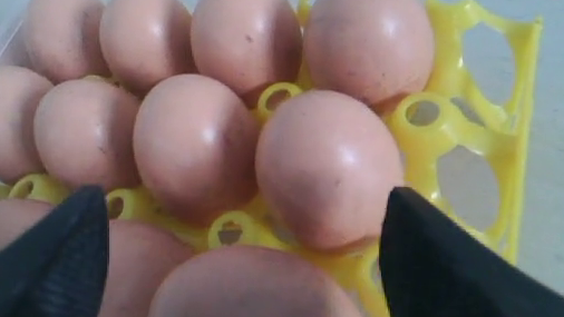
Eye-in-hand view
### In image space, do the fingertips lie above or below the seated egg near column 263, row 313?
Above.

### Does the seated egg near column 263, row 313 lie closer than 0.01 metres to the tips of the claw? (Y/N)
N.

